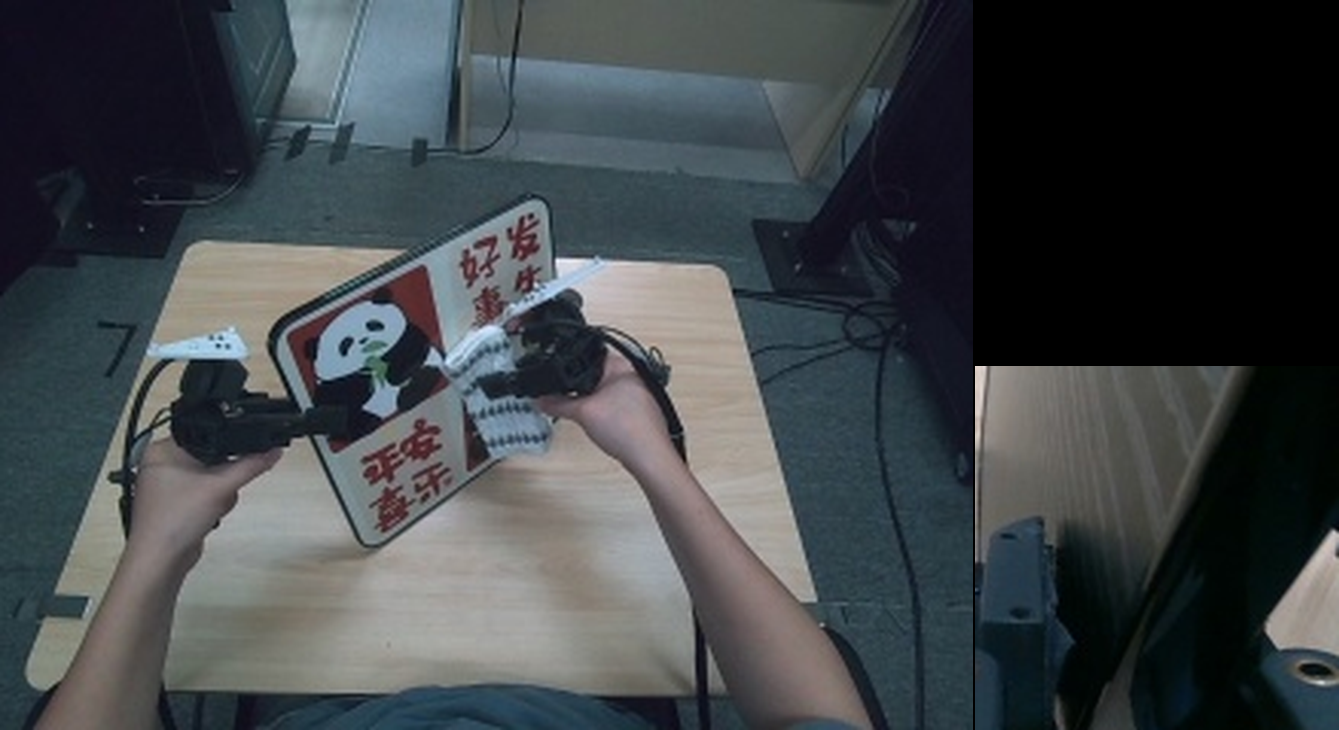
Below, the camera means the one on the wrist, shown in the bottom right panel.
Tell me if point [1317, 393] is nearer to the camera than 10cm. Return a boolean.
true

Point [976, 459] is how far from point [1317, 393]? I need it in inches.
approx. 14.3in

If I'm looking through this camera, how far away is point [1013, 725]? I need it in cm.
approx. 8.2cm

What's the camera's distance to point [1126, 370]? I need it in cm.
approx. 7.8cm

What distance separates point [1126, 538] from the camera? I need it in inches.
approx. 3.0in

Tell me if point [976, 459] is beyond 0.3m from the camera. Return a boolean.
true

